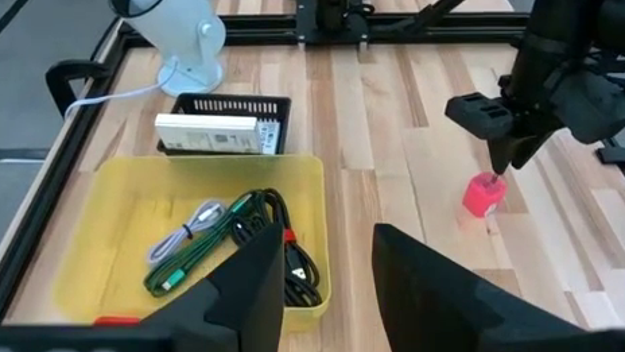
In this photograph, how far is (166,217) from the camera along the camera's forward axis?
523mm

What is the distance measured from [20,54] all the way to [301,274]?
9.324 feet

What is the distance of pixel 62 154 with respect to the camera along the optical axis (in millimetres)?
574

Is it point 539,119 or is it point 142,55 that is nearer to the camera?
point 539,119

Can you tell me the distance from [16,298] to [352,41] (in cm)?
62.7

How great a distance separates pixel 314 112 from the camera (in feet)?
2.181

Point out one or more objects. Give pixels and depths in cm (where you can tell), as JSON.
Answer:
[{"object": "green pen-like stick", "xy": [182, 265], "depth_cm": 46.5}, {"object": "translucent yellow plastic bin", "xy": [100, 233], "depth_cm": 48.0}, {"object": "grey-white looped cable", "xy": [186, 229]}, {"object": "black wire tray", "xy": [239, 105]}]

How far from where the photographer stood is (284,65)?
75.1 cm

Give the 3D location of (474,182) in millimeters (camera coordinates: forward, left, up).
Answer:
(517, -189, -8)

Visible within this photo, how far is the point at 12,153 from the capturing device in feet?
6.374

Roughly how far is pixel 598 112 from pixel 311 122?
365 mm

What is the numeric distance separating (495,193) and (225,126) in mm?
315

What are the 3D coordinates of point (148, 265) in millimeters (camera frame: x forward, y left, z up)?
(476, 181, -98)

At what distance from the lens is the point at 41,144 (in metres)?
1.980

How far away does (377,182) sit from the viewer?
56.9 cm

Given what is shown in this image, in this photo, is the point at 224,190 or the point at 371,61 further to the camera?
the point at 371,61

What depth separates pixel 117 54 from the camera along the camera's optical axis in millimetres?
750

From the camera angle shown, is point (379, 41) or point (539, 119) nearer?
point (539, 119)
